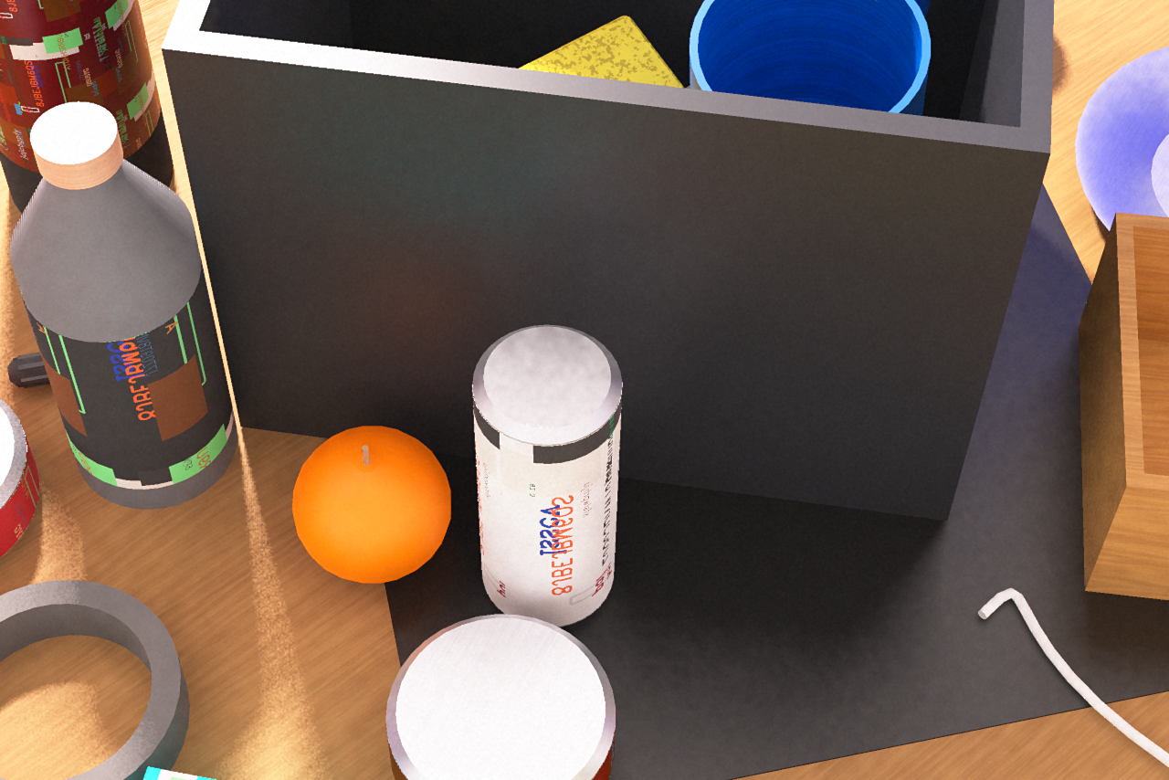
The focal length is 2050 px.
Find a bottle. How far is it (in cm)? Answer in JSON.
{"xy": [121, 317], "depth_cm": 74.9}
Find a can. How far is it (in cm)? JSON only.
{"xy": [547, 471], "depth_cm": 72.3}
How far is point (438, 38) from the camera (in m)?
0.937
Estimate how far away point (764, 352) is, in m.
0.777
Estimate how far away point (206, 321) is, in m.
0.794
